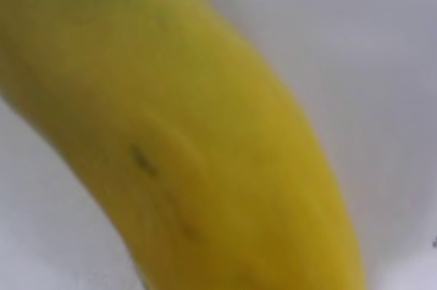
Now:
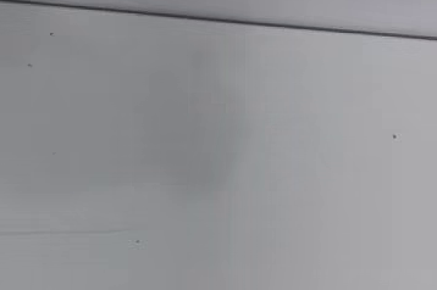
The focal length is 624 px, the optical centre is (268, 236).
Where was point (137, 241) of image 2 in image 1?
out of view
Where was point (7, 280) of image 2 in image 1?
out of view
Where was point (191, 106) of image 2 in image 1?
out of view
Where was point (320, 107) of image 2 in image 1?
out of view
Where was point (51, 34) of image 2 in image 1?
out of view
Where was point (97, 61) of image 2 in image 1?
out of view
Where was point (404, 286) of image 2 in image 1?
out of view
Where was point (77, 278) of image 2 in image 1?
out of view
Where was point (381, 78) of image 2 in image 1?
out of view
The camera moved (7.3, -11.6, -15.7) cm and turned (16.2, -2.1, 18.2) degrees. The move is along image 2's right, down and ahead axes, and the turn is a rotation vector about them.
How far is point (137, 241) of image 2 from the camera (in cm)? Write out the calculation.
In image 1: out of view, so can't triangulate
Estimated depth ≈ 30.1 cm
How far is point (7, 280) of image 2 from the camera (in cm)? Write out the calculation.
In image 1: out of view, so can't triangulate
Estimated depth ≈ 29.7 cm
